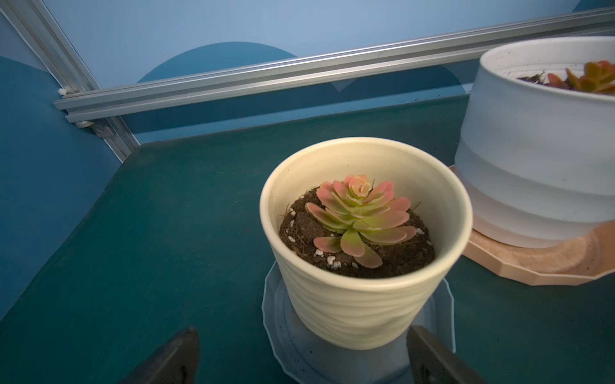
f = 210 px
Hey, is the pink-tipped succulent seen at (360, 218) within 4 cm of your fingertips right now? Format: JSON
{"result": false}

